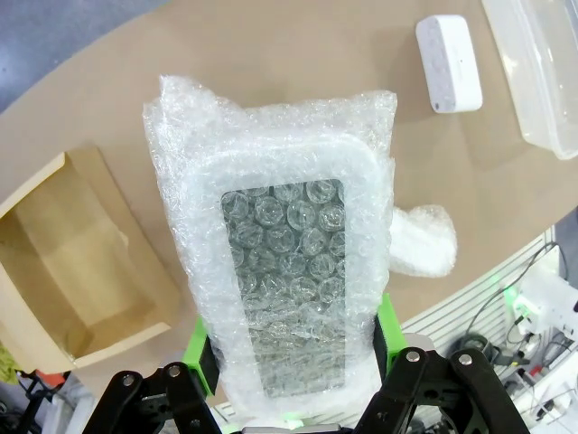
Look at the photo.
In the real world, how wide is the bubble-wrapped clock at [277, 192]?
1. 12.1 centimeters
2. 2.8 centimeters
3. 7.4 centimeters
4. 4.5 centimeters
3
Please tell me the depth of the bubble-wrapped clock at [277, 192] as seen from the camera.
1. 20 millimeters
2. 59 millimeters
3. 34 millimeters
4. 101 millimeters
4
